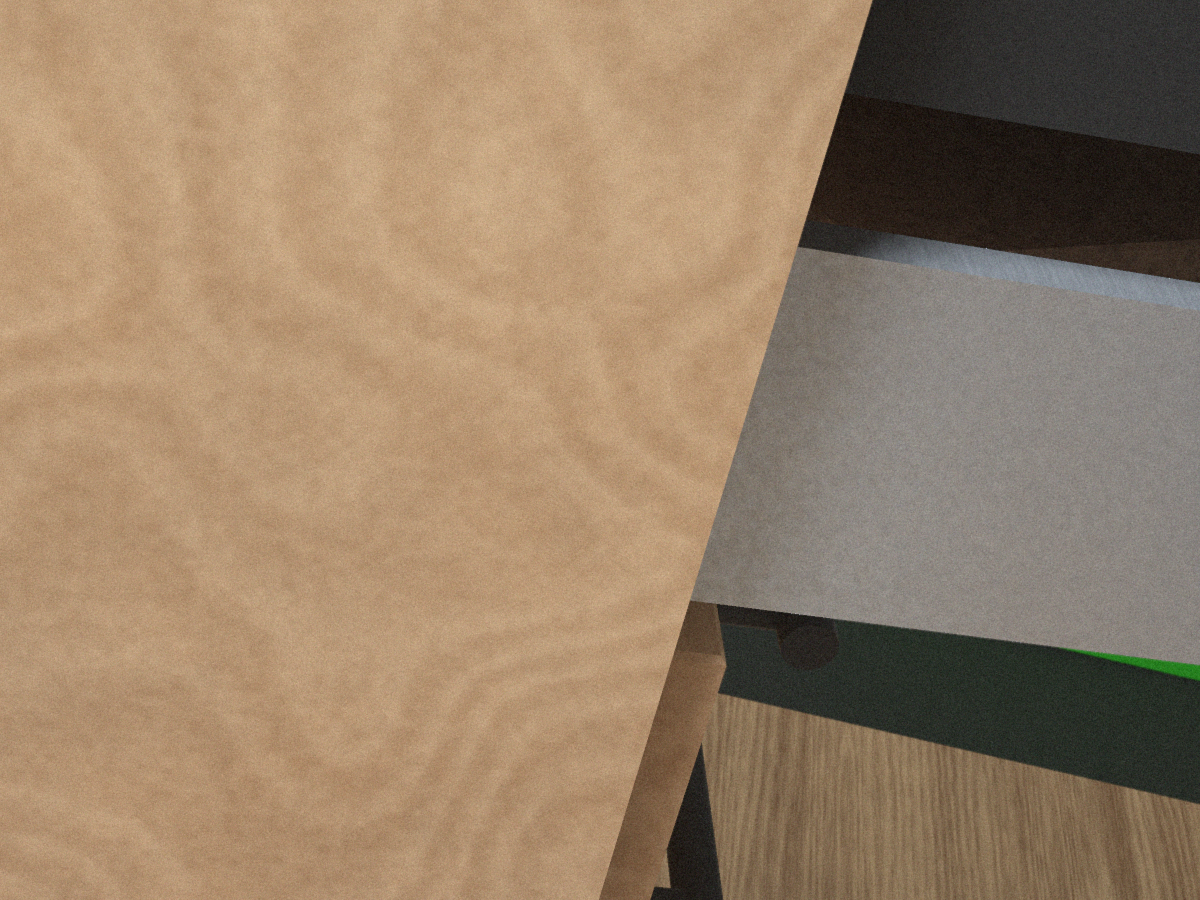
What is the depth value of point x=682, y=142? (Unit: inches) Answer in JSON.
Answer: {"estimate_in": 9.2}
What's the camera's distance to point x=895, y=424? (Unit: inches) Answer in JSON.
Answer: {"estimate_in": 10.9}
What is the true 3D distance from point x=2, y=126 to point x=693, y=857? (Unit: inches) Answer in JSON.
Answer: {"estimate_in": 9.7}
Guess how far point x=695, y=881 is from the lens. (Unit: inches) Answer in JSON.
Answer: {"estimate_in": 16.4}
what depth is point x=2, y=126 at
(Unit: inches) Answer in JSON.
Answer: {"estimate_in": 9.0}
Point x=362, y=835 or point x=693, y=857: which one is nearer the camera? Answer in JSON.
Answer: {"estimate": "point x=362, y=835"}
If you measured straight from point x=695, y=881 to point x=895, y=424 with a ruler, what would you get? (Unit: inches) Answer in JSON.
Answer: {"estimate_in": 6.7}
